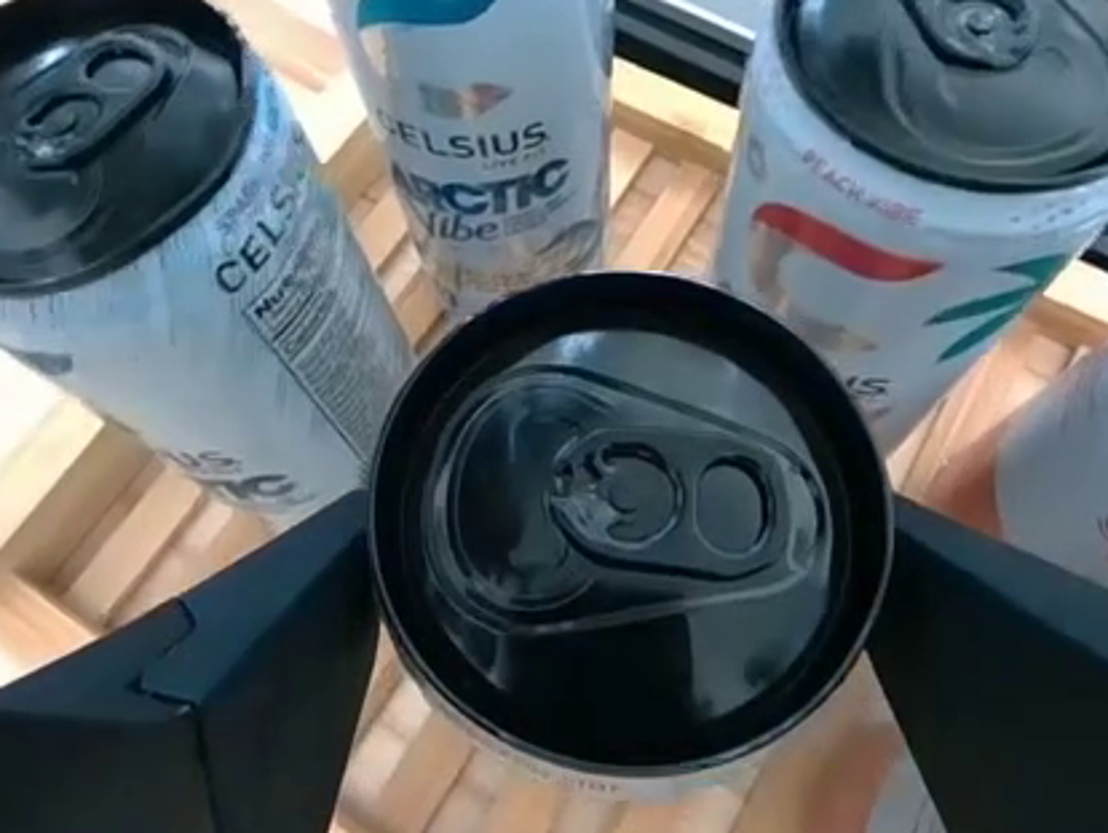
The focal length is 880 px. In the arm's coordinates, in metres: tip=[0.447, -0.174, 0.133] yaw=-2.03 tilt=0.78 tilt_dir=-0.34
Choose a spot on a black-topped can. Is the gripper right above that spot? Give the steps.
Black-topped can: at (397, 515)
Going straight down, the gripper lands at: (627, 521)
Error right in the picture ≈ -0.026 m
Error up in the picture ≈ -0.003 m
Picture right, in the arm's axes = (cos(yaw), sin(yaw)) = (cos(-2.03), sin(-2.03)) = (-0.443, -0.896)
Picture up, in the arm's axes = (-sin(yaw), cos(yaw)) = (0.896, -0.443)
Move = error right × picture right + error up × picture up = -0.026 × (-0.443, -0.896) + (-0.003) × (0.896, -0.443) = (0.009, 0.025) m
Target = tip + move = (0.447, -0.174) + (0.009, 0.025) = (0.456, -0.149) m
Distance to move = √(0.009² + 0.025²) = 0.027 m
Lined up (within 0.02 m)? 0.027 ≥ 0.02, so no
